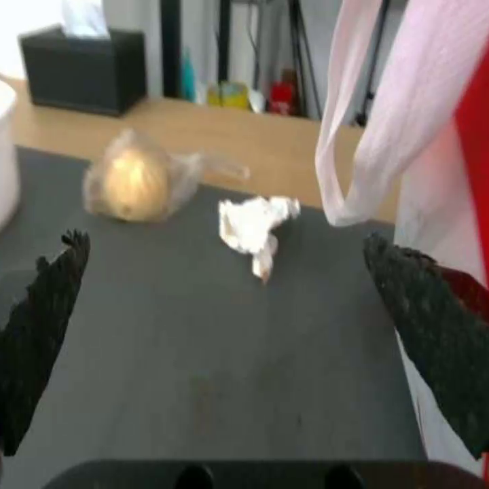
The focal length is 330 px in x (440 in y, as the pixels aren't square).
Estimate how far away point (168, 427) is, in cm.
22.2
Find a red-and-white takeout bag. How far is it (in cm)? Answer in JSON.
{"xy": [483, 135], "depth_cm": 10.8}
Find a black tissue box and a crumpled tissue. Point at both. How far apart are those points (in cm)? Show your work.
Black tissue box: at (83, 68), depth ≈ 59.2 cm
Crumpled tissue: at (252, 227), depth ≈ 31.9 cm
Gap across the image ≈ 34.4 cm
Depth gap = 59.2 - 31.9 = 27.3 cm
Straight-line distance = √(gap across the image² + depth gap²) = √(34.4² + 27.3²) = 43.9 cm
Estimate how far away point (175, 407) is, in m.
0.231
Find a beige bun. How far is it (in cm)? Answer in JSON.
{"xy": [134, 180], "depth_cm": 36.2}
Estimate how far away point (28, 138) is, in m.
0.546
